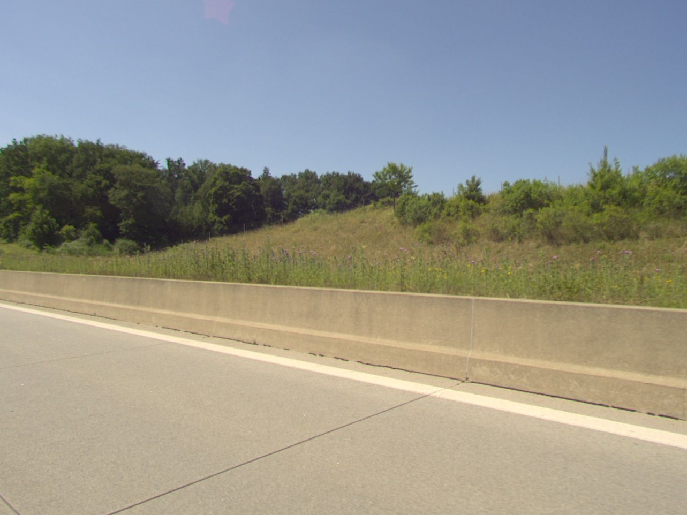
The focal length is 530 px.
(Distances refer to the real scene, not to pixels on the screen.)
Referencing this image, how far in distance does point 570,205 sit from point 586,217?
97.4 inches

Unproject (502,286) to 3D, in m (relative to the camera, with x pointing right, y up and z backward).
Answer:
(2.19, -0.39, -7.30)

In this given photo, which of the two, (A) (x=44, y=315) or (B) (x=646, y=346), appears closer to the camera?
(B) (x=646, y=346)

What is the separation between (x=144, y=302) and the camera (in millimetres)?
11290

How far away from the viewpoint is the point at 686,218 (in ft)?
97.4

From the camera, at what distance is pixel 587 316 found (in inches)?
205

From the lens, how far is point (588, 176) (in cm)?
3777

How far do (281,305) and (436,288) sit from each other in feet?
8.00

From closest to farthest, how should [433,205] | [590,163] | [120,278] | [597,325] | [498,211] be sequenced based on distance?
1. [597,325]
2. [120,278]
3. [590,163]
4. [498,211]
5. [433,205]

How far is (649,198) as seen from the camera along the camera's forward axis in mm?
32057

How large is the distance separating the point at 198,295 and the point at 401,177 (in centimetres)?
4047

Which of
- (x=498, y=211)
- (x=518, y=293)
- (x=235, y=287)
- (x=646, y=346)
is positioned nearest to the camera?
(x=646, y=346)

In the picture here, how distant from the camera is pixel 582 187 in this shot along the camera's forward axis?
37015mm

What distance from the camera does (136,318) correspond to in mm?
11322

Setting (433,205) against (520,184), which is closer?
(520,184)

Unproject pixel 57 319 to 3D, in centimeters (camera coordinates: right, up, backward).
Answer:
(-651, -137, -1245)

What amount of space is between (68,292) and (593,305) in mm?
13145

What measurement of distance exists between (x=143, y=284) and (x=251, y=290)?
375cm

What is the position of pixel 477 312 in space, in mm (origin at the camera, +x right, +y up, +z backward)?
(1528, -609, -6047)

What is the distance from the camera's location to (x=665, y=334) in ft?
15.5

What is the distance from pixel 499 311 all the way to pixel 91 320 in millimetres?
9785

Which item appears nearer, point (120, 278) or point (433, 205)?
point (120, 278)

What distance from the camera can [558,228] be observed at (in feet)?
113
